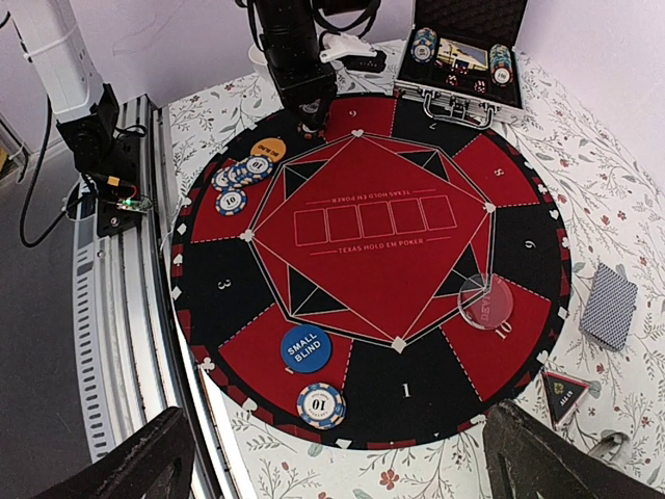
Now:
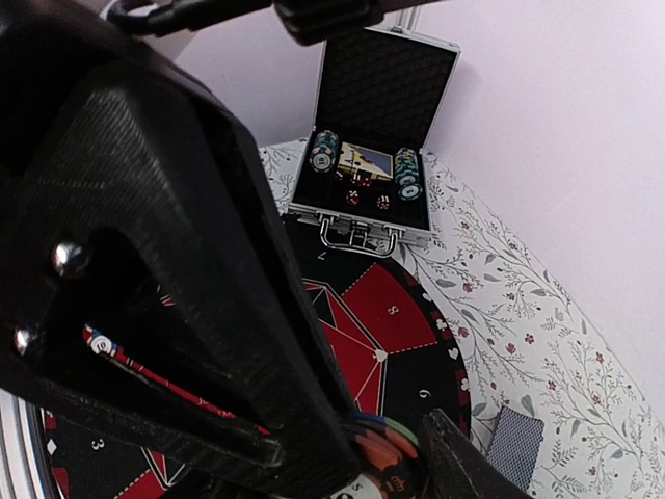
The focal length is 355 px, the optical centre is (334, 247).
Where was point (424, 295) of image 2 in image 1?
[526, 163]
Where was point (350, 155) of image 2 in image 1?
[448, 48]
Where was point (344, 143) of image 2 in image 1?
[442, 39]
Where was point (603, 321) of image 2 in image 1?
out of view
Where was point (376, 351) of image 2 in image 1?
[486, 204]
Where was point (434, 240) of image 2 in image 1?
[532, 122]
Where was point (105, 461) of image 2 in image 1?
[230, 299]
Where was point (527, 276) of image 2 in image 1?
[618, 162]
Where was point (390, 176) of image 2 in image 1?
[485, 66]
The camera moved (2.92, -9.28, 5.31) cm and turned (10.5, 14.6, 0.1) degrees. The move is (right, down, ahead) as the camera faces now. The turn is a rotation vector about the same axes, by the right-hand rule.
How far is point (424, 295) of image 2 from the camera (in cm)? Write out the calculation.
Match in image 1: (526, 163)
Lens distortion: too large to triangulate
Depth ≈ 44.8 cm
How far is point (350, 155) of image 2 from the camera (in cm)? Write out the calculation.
Match in image 1: (448, 48)
Lens distortion: too large to triangulate
Depth ≈ 57.2 cm
